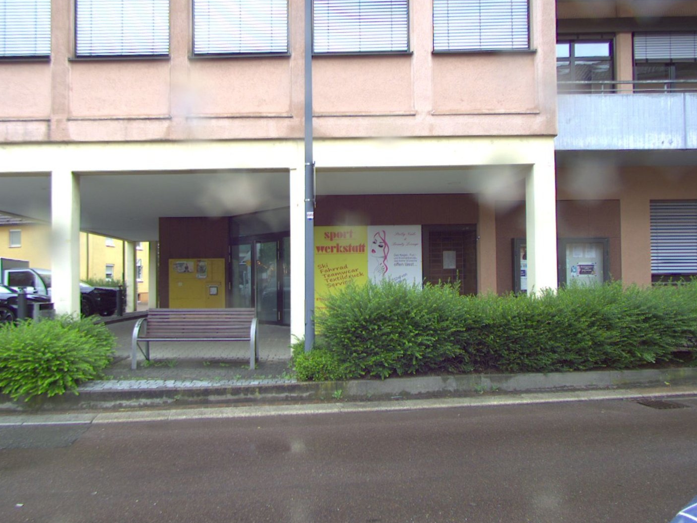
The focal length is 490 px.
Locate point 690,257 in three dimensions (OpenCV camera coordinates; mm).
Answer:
(7398, -70, 11536)

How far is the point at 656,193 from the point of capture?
11318mm

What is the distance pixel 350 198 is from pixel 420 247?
6.05 ft

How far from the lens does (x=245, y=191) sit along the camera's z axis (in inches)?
408

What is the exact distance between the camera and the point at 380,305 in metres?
6.47

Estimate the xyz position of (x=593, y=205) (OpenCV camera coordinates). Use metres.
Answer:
(5.24, -1.16, 11.23)

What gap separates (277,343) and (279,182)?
3001 mm

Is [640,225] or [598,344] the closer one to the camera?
[598,344]

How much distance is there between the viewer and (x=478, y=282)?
439 inches

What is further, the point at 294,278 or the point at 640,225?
the point at 640,225

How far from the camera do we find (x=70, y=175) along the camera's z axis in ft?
25.6

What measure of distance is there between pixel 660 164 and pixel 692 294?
4487 millimetres

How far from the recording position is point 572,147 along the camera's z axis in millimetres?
9716

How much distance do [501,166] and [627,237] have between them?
174 inches

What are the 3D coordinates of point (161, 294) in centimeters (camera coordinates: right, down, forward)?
(-532, 91, 1357)

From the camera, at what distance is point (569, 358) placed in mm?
7327

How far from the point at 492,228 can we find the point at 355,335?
5802 mm

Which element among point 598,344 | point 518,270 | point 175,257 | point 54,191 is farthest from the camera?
point 175,257

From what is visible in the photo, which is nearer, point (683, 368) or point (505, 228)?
point (683, 368)

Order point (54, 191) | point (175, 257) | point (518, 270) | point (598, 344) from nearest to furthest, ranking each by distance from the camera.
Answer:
1. point (598, 344)
2. point (54, 191)
3. point (518, 270)
4. point (175, 257)

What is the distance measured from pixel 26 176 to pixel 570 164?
35.6ft

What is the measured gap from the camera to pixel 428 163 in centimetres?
828

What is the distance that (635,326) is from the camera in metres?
7.40
